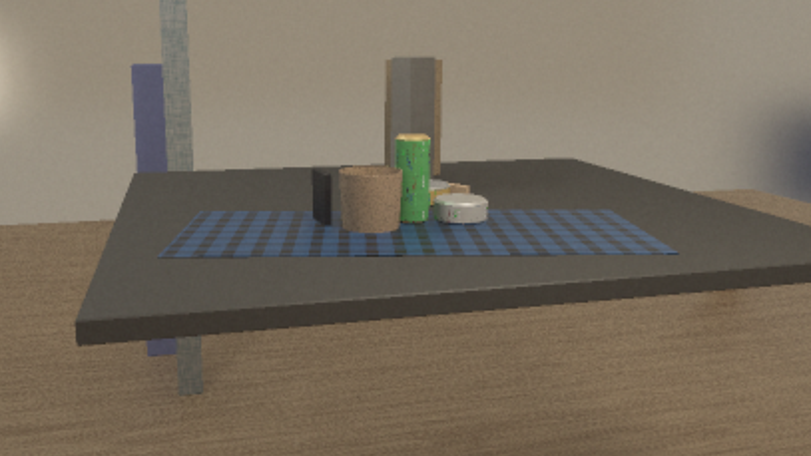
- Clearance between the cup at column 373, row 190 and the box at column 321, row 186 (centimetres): 1.3
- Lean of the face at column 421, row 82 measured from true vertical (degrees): 0
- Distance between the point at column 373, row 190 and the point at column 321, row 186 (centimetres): 9.7
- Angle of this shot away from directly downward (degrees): 77
